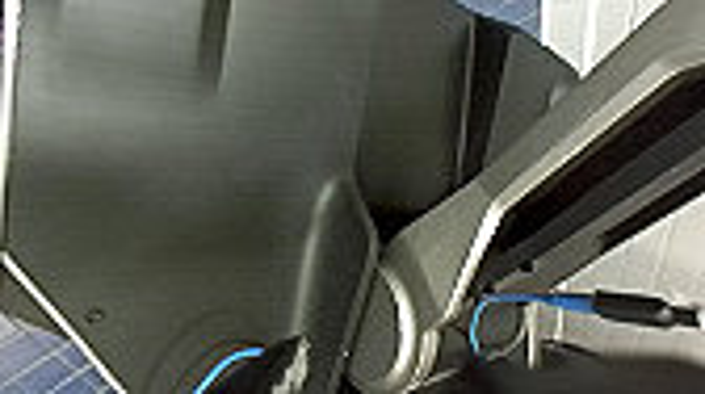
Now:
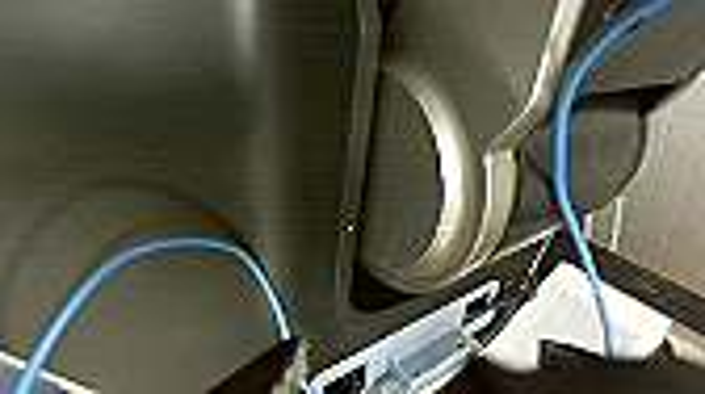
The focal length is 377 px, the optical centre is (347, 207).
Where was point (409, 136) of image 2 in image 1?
[386, 308]
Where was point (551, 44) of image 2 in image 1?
[459, 287]
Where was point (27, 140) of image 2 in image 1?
[195, 287]
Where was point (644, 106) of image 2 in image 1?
[520, 304]
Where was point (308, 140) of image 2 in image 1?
[329, 297]
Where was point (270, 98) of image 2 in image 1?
[313, 271]
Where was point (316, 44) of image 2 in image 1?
[344, 251]
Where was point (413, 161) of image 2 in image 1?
[386, 322]
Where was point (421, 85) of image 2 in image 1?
[395, 284]
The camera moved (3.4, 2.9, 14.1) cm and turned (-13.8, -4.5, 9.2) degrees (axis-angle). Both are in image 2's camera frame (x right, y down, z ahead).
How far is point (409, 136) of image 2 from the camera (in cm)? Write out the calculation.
In image 1: (386, 308)
Lens distortion: small
Corrected for the turn = (386, 308) rotated by (13.8, 4.5, -9.2) degrees = (423, 206)
Shift in y = 206 − 136 = 70 px
Pixels from centre = 206 − 207 = -1 px
Depth = (focal length × move down − pixels from centre × move ahead) / shift = (377 × 2.9 − (-1) × 14.1) / 70 = (1093.3 − (-14.1)) / 70 = 1107.4 / 70 = 15.8 cm
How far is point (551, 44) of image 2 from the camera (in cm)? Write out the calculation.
In image 1: (459, 287)
Lens distortion: small
Corrected for the turn = (459, 287) rotated by (13.8, 4.5, -9.2) degrees = (494, 175)
Shift in y = 175 − 44 = 131 px
Pixels from centre = 175 − 207 = -32 px
Depth = (focal length × move down − pixels from centre × move ahead) / shift = (377 × 2.9 − (-32) × 14.1) / 131 = (1093.3 − (-451.2)) / 131 = 1544.5 / 131 = 11.8 cm
